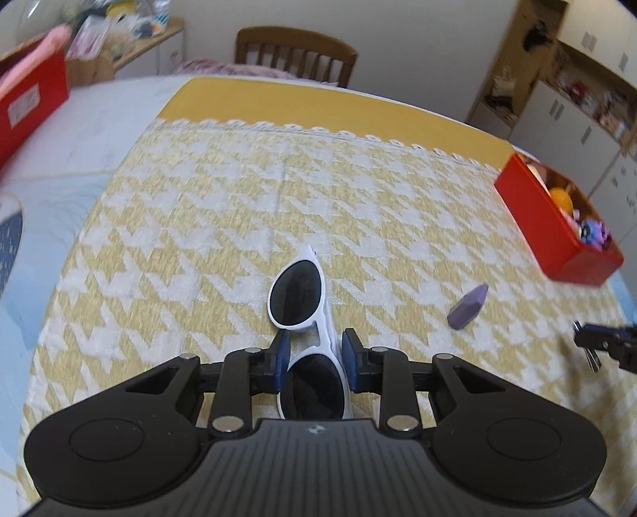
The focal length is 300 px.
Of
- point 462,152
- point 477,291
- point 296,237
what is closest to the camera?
point 477,291

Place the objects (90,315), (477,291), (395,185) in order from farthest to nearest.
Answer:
1. (395,185)
2. (477,291)
3. (90,315)

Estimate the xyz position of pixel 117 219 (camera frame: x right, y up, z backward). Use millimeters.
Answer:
(-164, 37, -204)

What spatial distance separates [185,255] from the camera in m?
0.199

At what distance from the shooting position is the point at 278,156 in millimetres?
291

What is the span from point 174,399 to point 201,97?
1.402ft

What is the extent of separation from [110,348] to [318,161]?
260 millimetres

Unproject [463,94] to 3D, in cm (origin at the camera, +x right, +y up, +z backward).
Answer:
(69.0, 79.8, -109.8)

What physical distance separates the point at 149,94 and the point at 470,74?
130.8cm

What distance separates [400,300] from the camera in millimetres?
213

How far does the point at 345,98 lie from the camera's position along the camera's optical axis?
442mm

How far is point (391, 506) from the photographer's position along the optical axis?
0.037m

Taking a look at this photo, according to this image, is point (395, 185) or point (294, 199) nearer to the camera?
point (294, 199)

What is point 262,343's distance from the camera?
173 mm

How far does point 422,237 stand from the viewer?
0.860ft

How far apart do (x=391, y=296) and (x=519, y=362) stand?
13.0cm

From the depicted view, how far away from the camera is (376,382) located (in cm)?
10.1

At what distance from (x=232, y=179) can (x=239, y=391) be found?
0.224 m

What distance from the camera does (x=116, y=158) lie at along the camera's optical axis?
10.04 inches

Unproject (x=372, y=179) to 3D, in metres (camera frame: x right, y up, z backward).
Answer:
(0.060, 0.090, -0.303)

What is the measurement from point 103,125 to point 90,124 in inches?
1.12

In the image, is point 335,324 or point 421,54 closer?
point 335,324

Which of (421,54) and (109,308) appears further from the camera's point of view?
(421,54)
